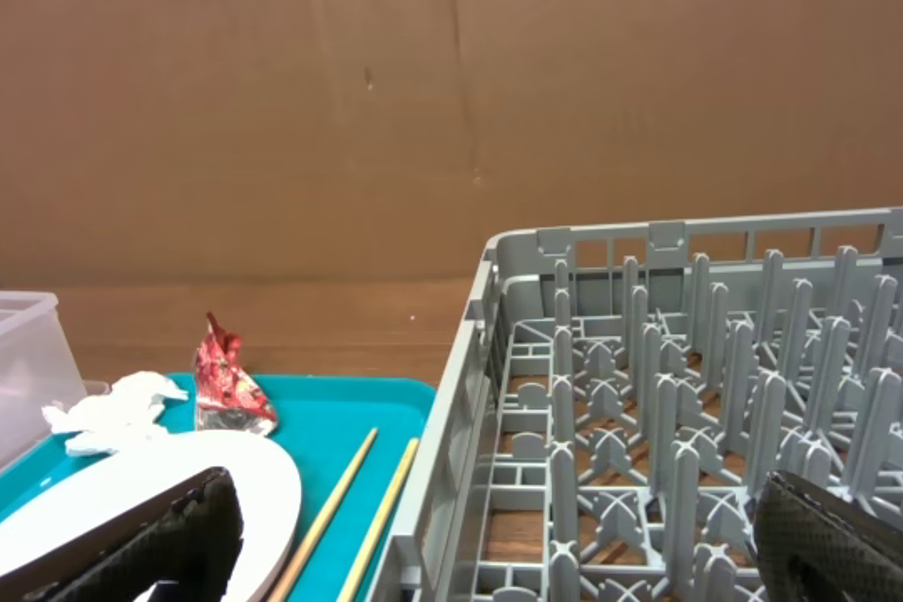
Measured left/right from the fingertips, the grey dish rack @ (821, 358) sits one hundred ninety-one millimetres to the right.
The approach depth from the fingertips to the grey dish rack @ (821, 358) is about two hundred four millimetres.
